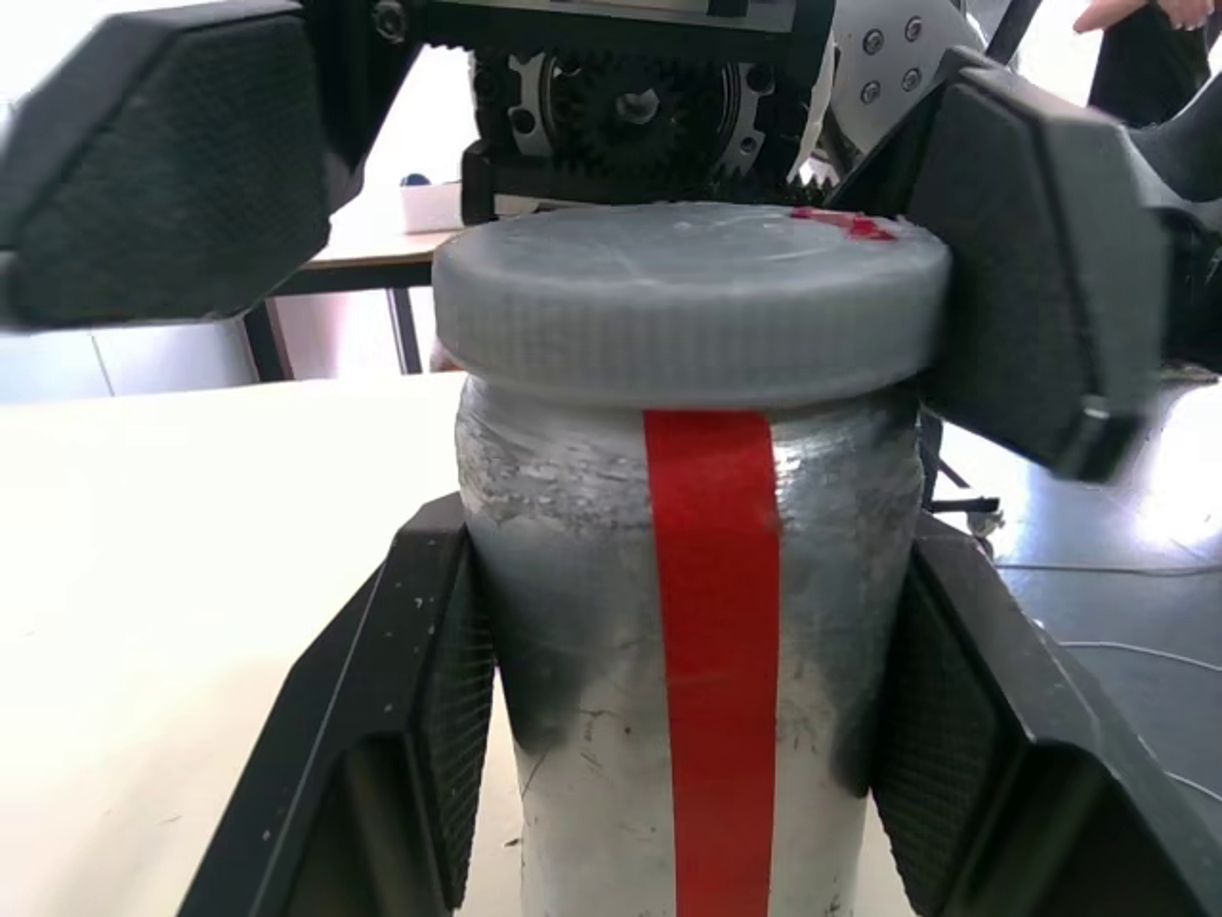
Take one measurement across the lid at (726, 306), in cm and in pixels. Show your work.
Physical size ≈ 4.3 cm
Edges: (436, 306), (942, 306)
Apparent size = 942 - 436 = 506 px
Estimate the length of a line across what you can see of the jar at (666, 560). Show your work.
Physical size ≈ 4.1 cm
Edges: (478, 560), (905, 560)
Apparent size = 905 - 478 = 427 px
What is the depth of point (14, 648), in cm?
34.2
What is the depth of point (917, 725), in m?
0.070
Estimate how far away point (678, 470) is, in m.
0.060
